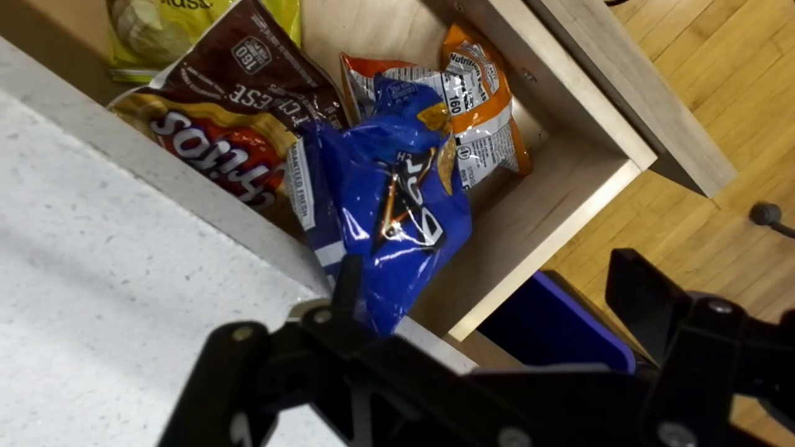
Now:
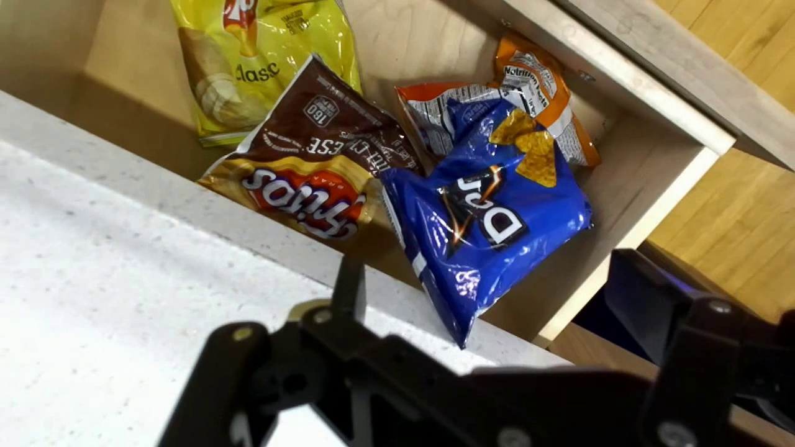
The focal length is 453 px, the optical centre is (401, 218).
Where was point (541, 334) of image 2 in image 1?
[451, 334]
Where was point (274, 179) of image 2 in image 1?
[189, 126]
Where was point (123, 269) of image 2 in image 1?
out of view
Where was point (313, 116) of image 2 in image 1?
[242, 60]
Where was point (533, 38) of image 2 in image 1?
[482, 26]
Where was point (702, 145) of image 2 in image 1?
[626, 157]
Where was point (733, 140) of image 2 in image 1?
[655, 157]
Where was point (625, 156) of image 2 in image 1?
[555, 166]
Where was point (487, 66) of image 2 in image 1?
[434, 52]
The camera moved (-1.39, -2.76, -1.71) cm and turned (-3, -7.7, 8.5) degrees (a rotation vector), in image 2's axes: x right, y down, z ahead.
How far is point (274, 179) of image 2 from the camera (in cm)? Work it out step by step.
Same point in image 1: (189, 126)
Lens distortion: small
Without the rotation = (189, 126) rotated by (3, 7.7, -8.5) degrees = (245, 133)
Shift in y = 133 - 179 = -46 px
Pixels from centre = 133 - 218 = -85 px
Depth = (focal length * move down - pixels from centre * move ahead) / shift = (453 * (-2.76) - (-85) * (-1.71)) / (-46) = (-1250.28 - 145.35) / (-46) = -1395.63 / (-46) = 30.3 cm
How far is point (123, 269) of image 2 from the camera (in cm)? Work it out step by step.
Same point in image 1: out of view, so can't triangulate
Depth ~ 19.7 cm
